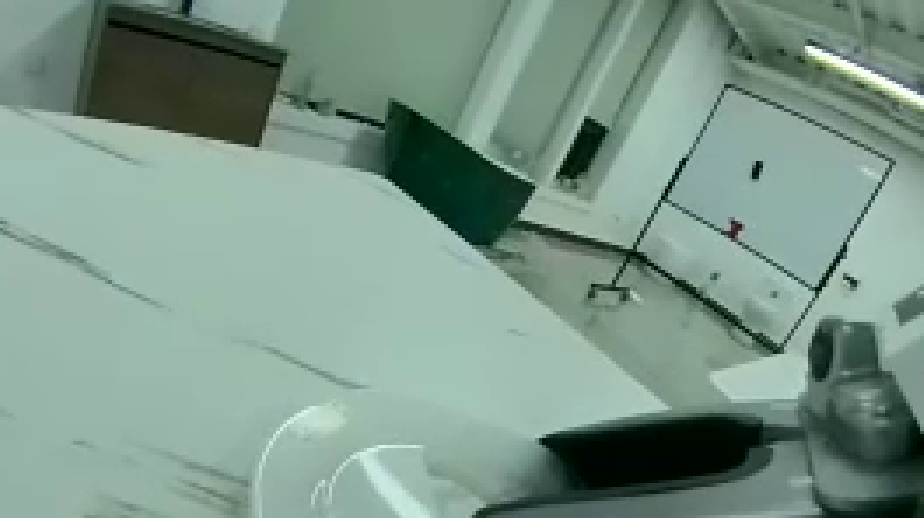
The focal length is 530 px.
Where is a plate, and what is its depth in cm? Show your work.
Pixel: (372, 481)
Endpoints: (252, 507), (569, 482)
Apparent size = sqrt((569 - 252)**2 + (507 - 482)**2) = 318 px
Physical size ~ 12.5 cm
Depth = focal length * physical size / apparent size = 530 * 12.5 / 318 = 20.8 cm
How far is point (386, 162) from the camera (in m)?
3.131
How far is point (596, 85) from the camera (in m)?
3.997
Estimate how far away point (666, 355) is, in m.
3.205
